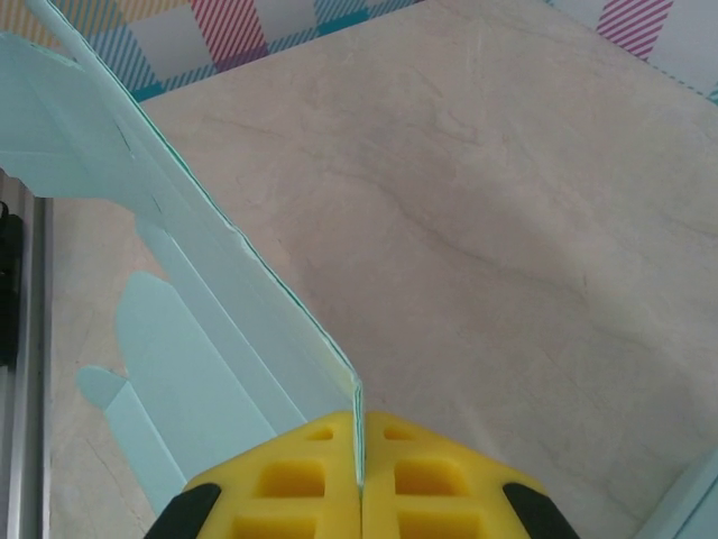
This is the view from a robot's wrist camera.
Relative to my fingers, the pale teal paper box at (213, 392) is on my left.
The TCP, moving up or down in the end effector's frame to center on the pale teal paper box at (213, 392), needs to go 4.0 inches down.
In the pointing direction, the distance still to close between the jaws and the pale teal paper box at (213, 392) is 5.1 inches.
